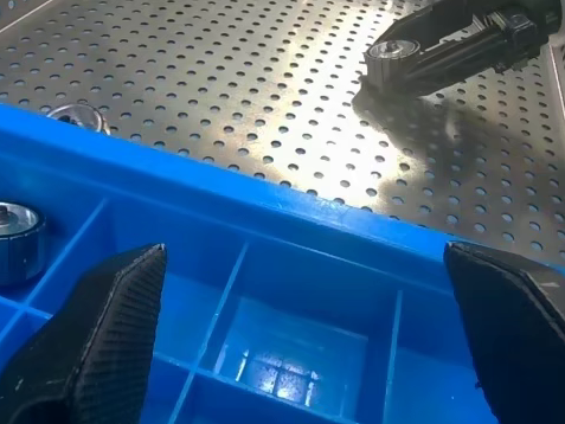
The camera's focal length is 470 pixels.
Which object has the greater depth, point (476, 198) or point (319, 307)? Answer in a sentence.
Ranking point (476, 198) and point (319, 307) by depth, the farther comes out as point (476, 198).
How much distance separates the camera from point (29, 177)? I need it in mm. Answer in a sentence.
Point (29, 177) sits 169mm from the camera.
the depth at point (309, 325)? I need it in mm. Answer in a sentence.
Along the camera's viewing axis, point (309, 325) is 183mm out.
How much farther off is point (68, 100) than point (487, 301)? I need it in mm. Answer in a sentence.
Depth-wise, point (68, 100) exceeds point (487, 301) by 194mm.
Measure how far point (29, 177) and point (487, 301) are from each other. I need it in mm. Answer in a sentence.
The actual distance between point (29, 177) and point (487, 301) is close to 159mm.
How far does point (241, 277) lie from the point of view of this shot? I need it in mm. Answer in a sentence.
Measured from the camera, point (241, 277) is 166mm away.
